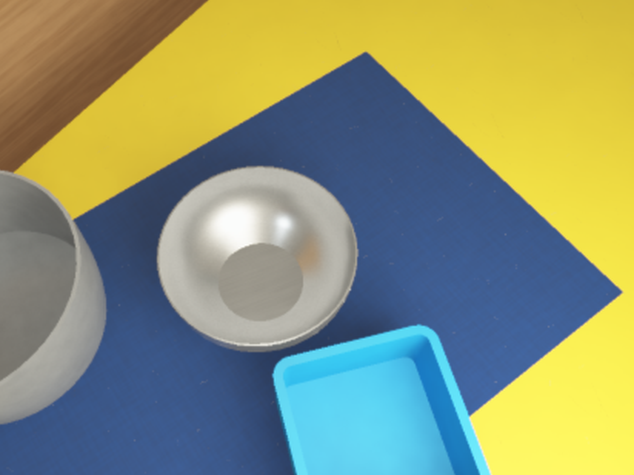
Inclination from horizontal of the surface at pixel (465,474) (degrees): 90
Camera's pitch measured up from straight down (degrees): 28
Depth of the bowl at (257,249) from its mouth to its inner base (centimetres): 7
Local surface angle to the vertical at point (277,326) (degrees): 57
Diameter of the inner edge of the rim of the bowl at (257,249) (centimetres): 18
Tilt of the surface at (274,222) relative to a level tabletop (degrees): 38
